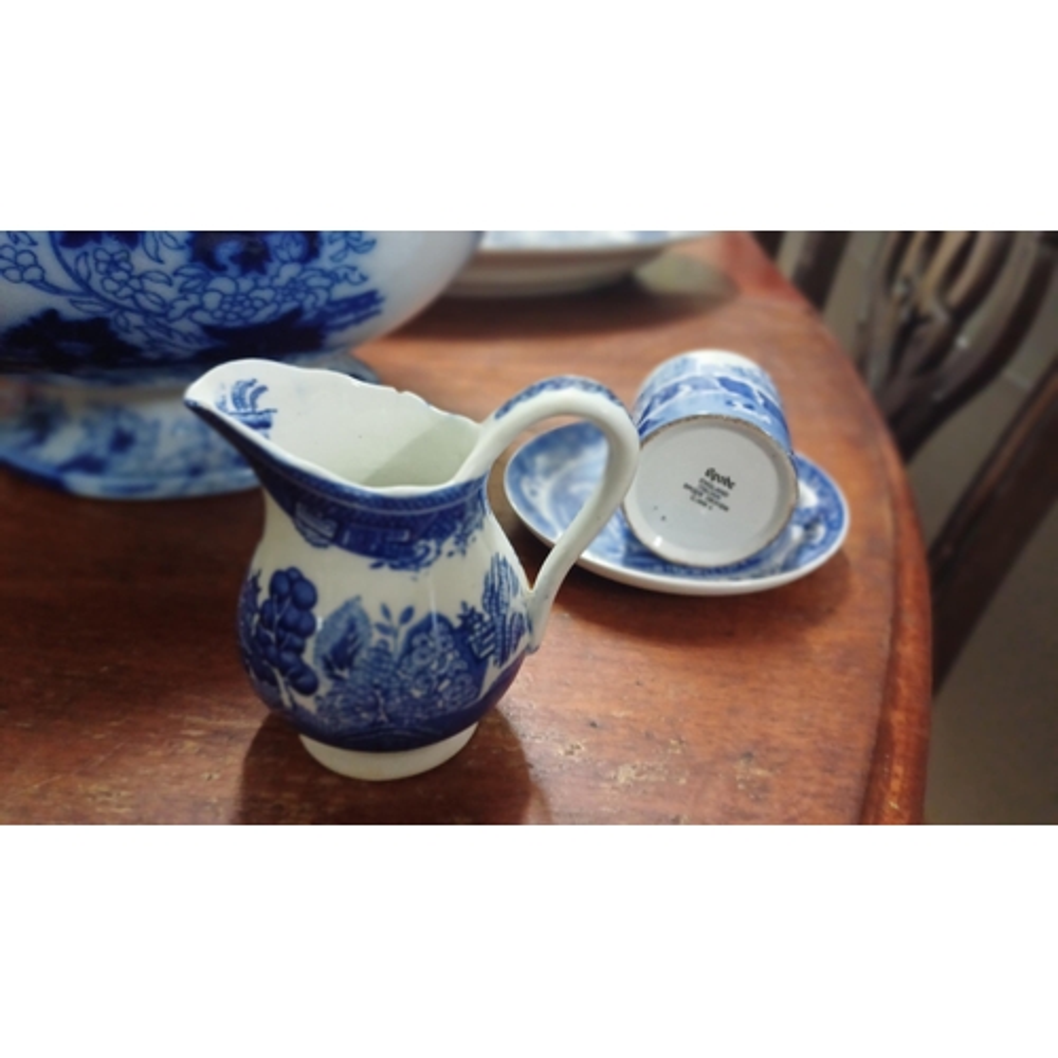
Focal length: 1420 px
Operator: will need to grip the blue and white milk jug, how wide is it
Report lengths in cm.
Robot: 9.8 centimeters
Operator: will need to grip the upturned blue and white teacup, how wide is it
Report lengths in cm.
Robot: 6.9 centimeters
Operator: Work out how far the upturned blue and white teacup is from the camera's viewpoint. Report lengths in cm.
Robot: 45.1 centimeters
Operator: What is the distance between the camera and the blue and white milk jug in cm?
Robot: 35.5 centimeters
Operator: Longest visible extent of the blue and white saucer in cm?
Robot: 11.5 centimeters
